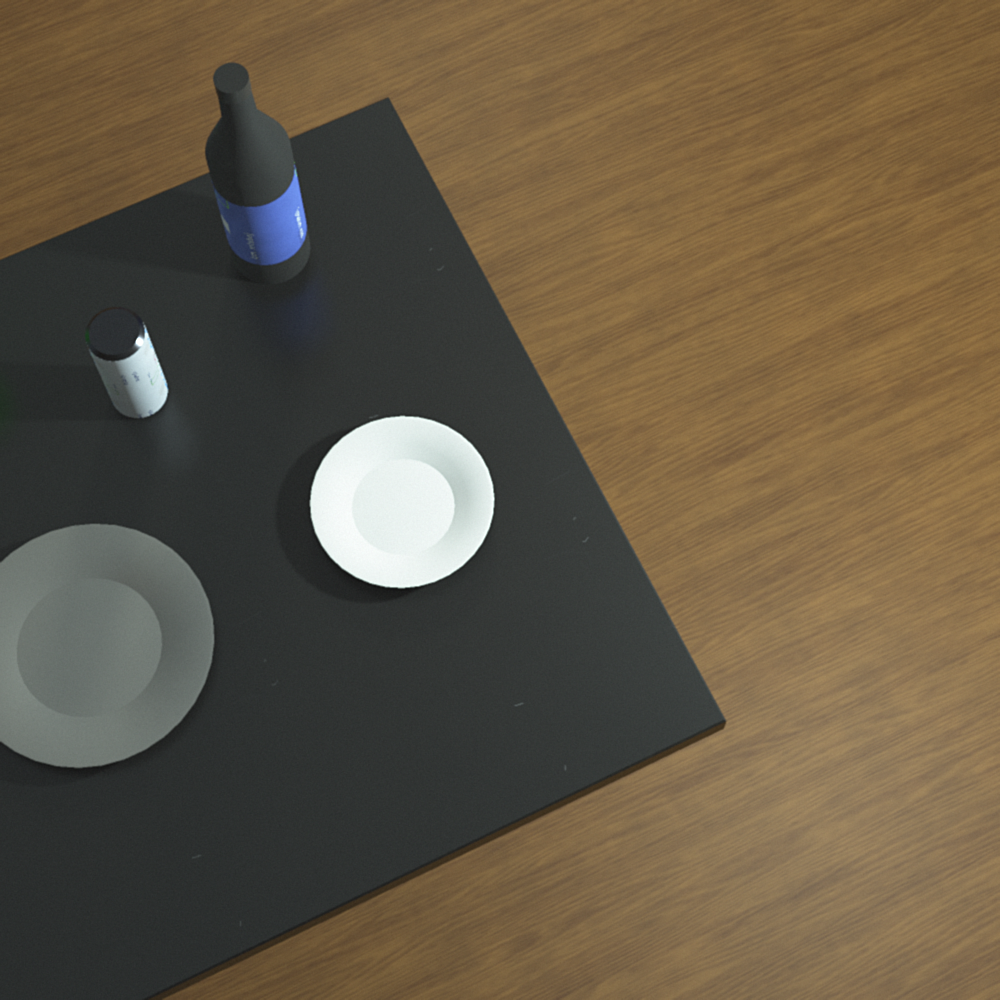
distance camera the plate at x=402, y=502 192 cm.
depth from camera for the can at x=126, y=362 185 cm.
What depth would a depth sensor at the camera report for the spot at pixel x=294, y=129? 286 cm.
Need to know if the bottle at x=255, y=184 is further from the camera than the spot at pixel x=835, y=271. Nope.
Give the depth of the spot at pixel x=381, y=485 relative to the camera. 193 cm.
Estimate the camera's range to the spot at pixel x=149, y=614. 189 cm.
